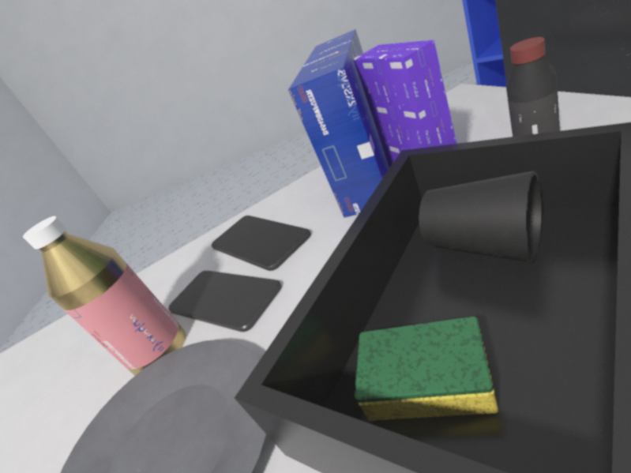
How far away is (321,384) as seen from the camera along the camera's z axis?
0.294m

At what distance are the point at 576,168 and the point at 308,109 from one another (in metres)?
0.260

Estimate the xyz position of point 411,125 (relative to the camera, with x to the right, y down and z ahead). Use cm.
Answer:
(10.7, -12.3, 43.5)

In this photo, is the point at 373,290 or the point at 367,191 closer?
the point at 373,290

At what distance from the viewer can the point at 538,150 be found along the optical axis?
34.0 cm

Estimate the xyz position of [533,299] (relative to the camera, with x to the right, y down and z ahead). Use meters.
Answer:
(0.167, 0.048, 0.299)

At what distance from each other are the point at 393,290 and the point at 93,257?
0.278 meters

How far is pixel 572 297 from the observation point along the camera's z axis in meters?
0.288

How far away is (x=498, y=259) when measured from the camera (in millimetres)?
345

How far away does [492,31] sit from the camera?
1271 millimetres

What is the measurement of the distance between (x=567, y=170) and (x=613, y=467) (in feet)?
0.863

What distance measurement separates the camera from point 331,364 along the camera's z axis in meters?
0.303

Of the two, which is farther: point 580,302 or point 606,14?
point 606,14

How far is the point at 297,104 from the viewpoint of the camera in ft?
1.391

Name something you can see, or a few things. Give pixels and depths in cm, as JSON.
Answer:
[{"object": "box", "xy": [406, 96], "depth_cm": 41.3}, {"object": "bottle", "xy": [105, 297], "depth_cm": 36.2}, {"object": "sponge", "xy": [424, 371], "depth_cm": 25.5}]

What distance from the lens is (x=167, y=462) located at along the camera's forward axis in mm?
313

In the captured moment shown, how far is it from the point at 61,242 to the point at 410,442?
1.087 feet

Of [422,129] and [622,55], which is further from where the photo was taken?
[622,55]
